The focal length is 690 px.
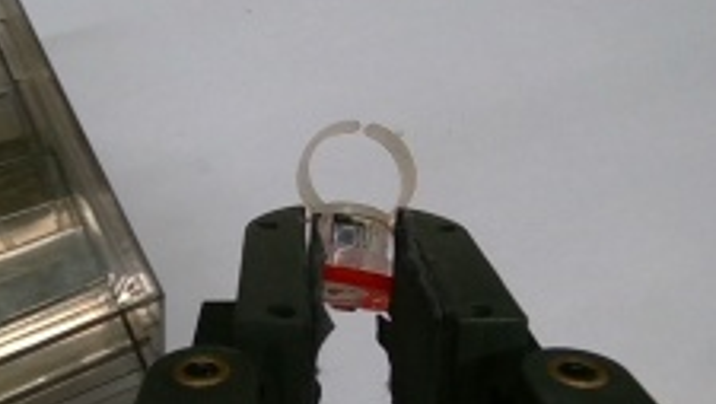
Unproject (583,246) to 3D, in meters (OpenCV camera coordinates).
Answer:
(0.107, 0.022, 0.337)

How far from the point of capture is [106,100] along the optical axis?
31.1 cm

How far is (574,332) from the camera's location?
1.026 ft

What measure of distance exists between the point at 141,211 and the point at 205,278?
1.59 inches

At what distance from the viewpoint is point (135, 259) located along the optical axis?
0.17 meters

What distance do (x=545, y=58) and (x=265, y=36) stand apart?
152 millimetres

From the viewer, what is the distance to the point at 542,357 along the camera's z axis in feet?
0.26

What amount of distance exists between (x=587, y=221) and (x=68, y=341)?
258mm

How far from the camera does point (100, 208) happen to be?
179 mm

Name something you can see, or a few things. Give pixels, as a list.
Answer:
- small clear plastic ring (354, 170)

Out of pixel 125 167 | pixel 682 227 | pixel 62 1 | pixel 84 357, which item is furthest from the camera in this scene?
pixel 682 227

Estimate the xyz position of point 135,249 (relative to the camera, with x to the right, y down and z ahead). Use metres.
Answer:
(-0.058, 0.012, 0.176)

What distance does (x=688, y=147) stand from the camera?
385 millimetres

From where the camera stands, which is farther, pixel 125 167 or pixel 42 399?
pixel 125 167

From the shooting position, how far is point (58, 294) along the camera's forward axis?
0.564 feet

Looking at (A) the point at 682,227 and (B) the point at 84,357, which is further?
(A) the point at 682,227

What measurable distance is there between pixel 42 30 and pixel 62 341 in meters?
0.21

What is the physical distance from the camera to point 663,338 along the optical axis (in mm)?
323
